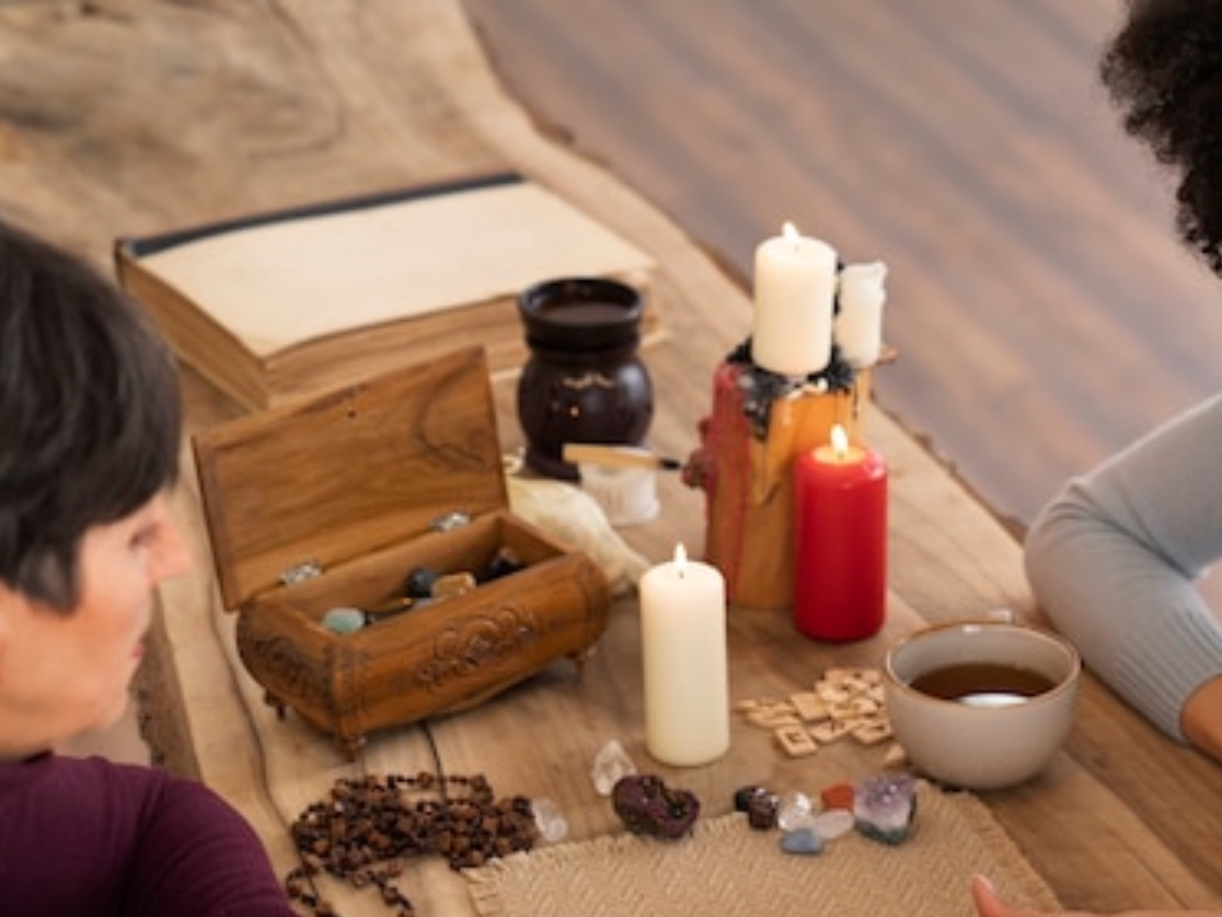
Estimate how far from the lens the carved wooden box is. (in meters)
=> The camera is 2.51 m from the carved wooden box.
i need the depth for the open book
(in meters)
=> Depth: 2.87 m.
Range to the candle holder seen at (763,465), in meters?
=> Maybe 2.54 m.
